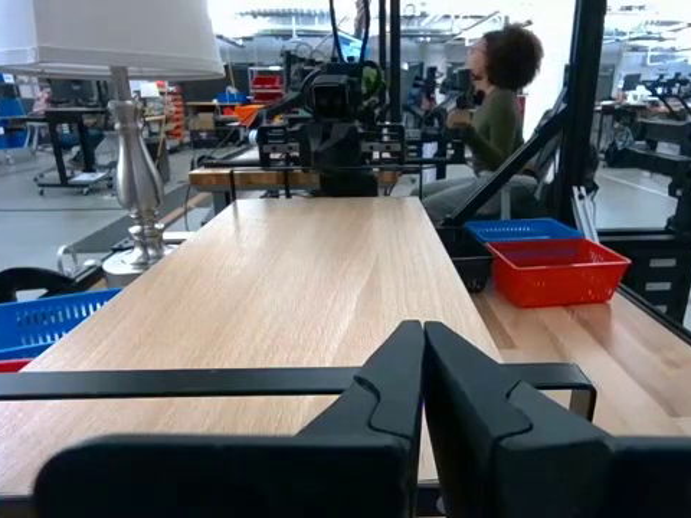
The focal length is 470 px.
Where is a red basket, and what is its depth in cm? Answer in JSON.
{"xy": [552, 272], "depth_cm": 56.8}
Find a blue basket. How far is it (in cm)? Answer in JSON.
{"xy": [510, 229], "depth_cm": 73.8}
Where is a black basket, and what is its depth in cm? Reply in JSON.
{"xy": [468, 253], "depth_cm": 70.4}
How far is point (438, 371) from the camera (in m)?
0.08
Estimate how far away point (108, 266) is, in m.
0.64
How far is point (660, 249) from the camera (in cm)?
79.9
